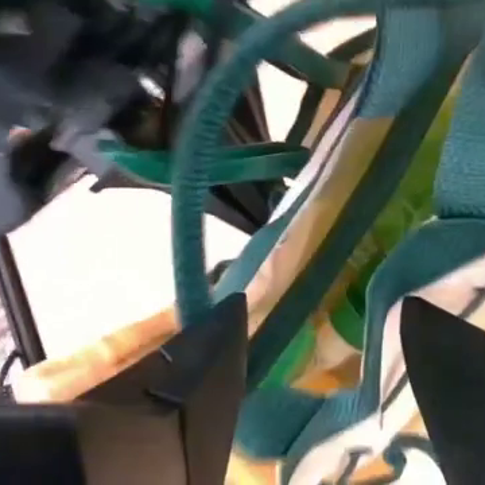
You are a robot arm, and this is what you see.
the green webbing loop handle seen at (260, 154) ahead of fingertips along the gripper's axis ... 2 inches
